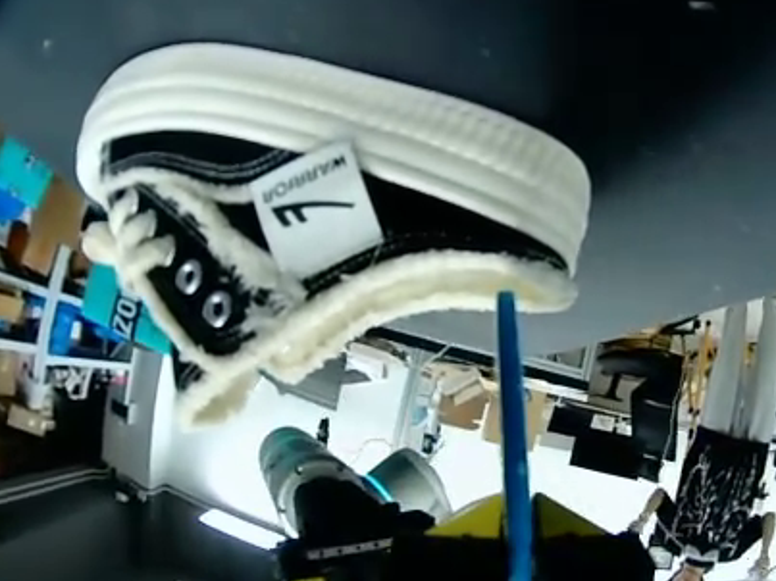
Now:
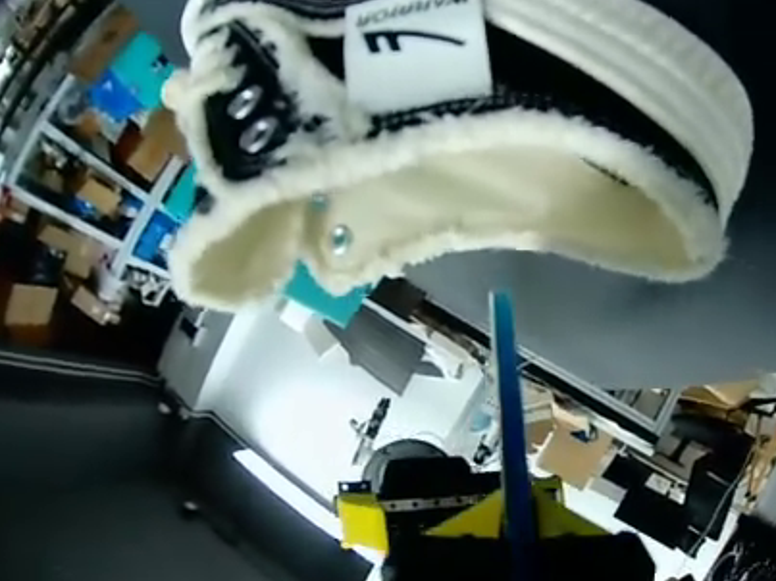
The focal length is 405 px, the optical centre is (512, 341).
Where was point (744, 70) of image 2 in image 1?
[572, 146]
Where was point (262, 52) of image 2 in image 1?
[185, 224]
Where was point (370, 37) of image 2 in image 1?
[279, 211]
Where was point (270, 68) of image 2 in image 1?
[199, 241]
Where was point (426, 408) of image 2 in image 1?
[364, 416]
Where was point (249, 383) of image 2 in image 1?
[192, 444]
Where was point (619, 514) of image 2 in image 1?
[574, 461]
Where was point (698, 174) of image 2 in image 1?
[544, 250]
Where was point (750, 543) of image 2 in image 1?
[709, 453]
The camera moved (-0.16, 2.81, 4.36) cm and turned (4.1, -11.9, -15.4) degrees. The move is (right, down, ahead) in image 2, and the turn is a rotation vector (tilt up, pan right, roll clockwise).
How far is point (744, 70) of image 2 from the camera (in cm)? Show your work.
Match in image 1: (572, 146)
Lens distortion: too large to triangulate
Depth by eye: about 8.0 cm
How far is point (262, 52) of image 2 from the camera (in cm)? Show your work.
Match in image 1: (185, 224)
Lens distortion: too large to triangulate
Depth by eye: about 8.0 cm
